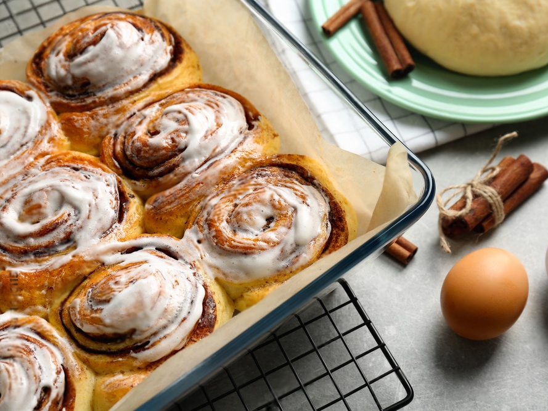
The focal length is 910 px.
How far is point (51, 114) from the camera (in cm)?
50.8
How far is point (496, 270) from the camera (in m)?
0.494
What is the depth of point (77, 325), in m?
0.442
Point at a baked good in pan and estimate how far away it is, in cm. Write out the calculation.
Position in the image: (140, 304)
Edge pixels: (56, 327), (215, 283)
Span in pixels = sqrt((215 - 56)^2 + (327 - 283)^2) = 165 px
True span: about 8.0 cm
Distance = focal length * true span / span in pixels = 910 * 8.0 / 165 = 44.1 cm
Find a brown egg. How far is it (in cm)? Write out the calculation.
Position in the image: (484, 293)
Edge pixels: (455, 332), (513, 254)
Span in pixels = sqrt((513 - 455)^2 + (332 - 254)^2) = 97 px
True span: about 5.3 cm
Distance = focal length * true span / span in pixels = 910 * 5.3 / 97 = 49.7 cm
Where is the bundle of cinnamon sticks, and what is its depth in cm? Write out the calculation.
Position in the image: (507, 188)
Edge pixels: (446, 235), (540, 164)
Span in pixels = sqrt((540 - 446)^2 + (235 - 164)^2) = 118 px
True span: about 7.2 cm
Distance = focal length * true span / span in pixels = 910 * 7.2 / 118 = 55.5 cm
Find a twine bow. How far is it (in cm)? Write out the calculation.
Position in the image: (473, 191)
Edge pixels: (439, 240), (516, 132)
Span in pixels = sqrt((516 - 439)^2 + (240 - 132)^2) = 133 px
True span: about 8.0 cm
Distance = focal length * true span / span in pixels = 910 * 8.0 / 133 = 54.7 cm
